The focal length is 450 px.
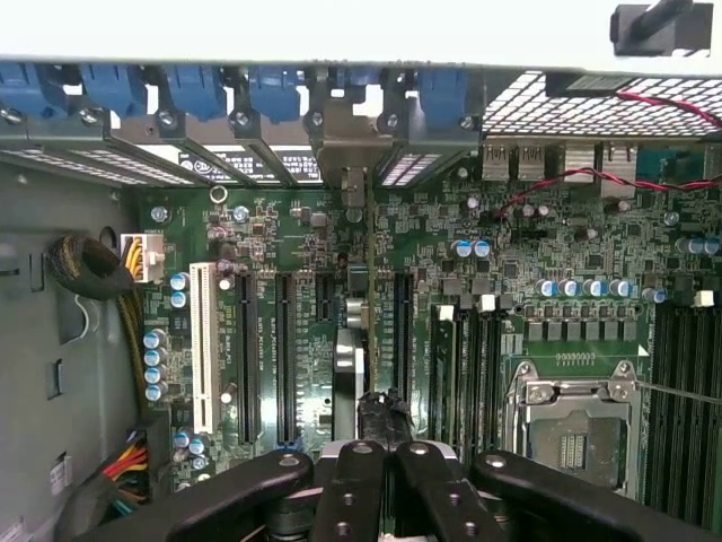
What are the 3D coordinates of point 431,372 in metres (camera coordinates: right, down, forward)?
(0.038, 0.051, 0.238)

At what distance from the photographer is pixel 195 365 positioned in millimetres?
222

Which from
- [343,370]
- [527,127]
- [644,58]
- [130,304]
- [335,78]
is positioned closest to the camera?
[644,58]

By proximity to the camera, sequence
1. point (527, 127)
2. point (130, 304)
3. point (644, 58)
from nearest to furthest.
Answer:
point (644, 58) → point (527, 127) → point (130, 304)

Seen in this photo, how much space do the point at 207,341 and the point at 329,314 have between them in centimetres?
6.3

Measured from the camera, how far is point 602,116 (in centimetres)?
16.6

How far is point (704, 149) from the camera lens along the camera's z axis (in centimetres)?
21.2

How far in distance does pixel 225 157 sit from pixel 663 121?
0.557ft

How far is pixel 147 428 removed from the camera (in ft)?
0.700

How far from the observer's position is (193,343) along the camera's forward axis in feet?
0.721

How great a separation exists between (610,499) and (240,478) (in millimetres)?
74

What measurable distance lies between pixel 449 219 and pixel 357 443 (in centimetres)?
14.8

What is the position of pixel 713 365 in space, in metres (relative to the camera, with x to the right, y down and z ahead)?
(0.195, 0.049, 0.242)

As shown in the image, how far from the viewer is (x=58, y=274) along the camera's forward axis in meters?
0.165

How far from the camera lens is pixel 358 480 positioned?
91 mm

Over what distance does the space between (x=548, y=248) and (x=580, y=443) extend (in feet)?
0.357

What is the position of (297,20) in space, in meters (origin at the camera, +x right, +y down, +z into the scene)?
(-0.011, -0.046, 0.079)

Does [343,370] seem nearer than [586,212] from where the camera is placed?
Yes

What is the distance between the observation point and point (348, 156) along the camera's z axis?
0.138 metres

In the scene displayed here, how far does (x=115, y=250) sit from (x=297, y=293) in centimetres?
9.1

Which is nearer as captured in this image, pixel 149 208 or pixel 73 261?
pixel 73 261

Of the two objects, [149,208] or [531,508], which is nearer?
[531,508]

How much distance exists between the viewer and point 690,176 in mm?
233
